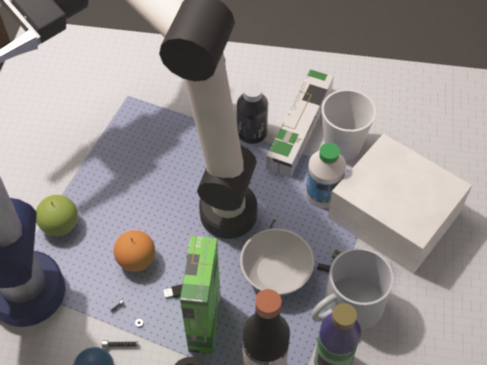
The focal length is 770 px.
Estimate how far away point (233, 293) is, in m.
1.15
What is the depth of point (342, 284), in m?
1.16
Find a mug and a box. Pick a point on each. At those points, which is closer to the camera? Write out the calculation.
Mug: pixel (358, 284), depth ≈ 115.7 cm
Box: pixel (299, 124), depth ≈ 128.6 cm
Depths: 115.7 < 128.6
Answer: mug
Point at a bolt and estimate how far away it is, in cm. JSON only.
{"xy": [119, 344], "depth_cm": 110.2}
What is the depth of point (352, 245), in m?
1.20
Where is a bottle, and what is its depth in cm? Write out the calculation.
Pixel: (338, 337)
Edges: (320, 332), (359, 339)
Span in pixels = √((359 - 320)² + (339 - 332)²) = 40 px
Physical span ≈ 5.0 cm
Depth = focal length · physical span / span in pixels = 770 · 5.0 / 40 = 96.2 cm
